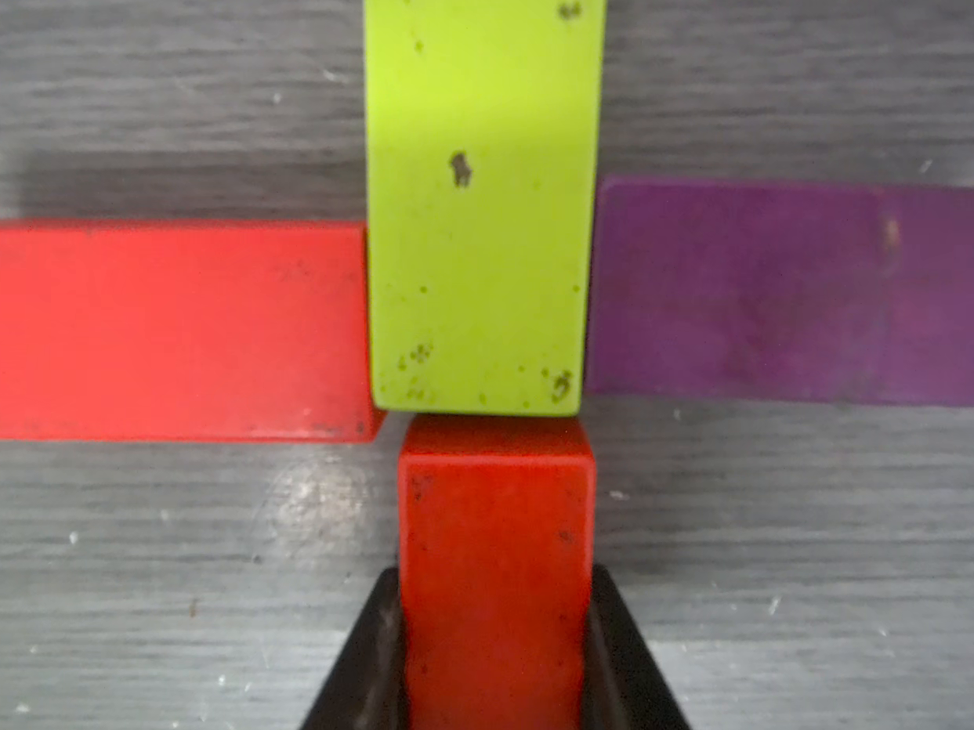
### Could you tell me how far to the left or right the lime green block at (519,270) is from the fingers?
2 millimetres right

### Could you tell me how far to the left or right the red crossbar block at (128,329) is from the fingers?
53 millimetres left

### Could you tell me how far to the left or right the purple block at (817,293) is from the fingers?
43 millimetres right

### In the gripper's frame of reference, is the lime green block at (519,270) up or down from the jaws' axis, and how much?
59 millimetres up

